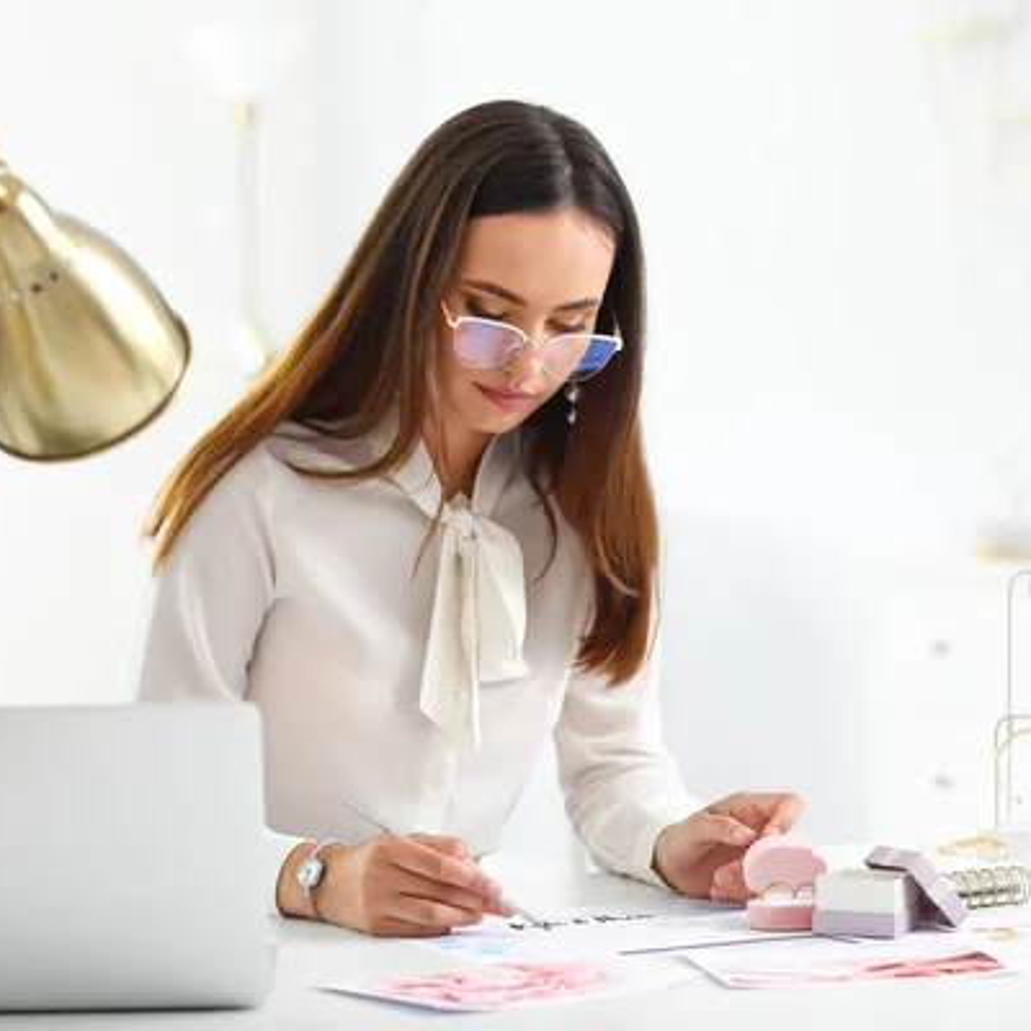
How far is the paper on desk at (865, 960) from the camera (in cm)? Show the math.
Edges: (696, 967), (993, 952)
Actual size ≈ 20.0 cm
Size in the image = sqrt((993 - 696)^2 + (967 - 952)^2) = 297 px
Focal length ≈ 3640 px
Depth = focal length * actual size / size in the image = 3640 * 20.0 / 297 = 245.1 cm
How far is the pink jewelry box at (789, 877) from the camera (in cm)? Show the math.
Edges: (784, 835), (784, 932)
Actual size ≈ 7.1 cm
Size in the image = 932 - 835 = 97 px
Depth = focal length * actual size / size in the image = 3640 * 7.1 / 97 = 266.4 cm
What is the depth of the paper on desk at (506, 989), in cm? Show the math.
Edges: (338, 994), (677, 963)
Actual size ≈ 22.3 cm
Size in the image = sqrt((677 - 338)^2 + (994 - 963)^2) = 340 px
Depth = focal length * actual size / size in the image = 3640 * 22.3 / 340 = 238.7 cm
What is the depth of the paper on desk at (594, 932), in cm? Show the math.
Edges: (444, 951), (806, 932)
Actual size ≈ 25.6 cm
Size in the image = sqrt((806 - 444)^2 + (951 - 932)^2) = 362 px
Depth = focal length * actual size / size in the image = 3640 * 25.6 / 362 = 257.4 cm
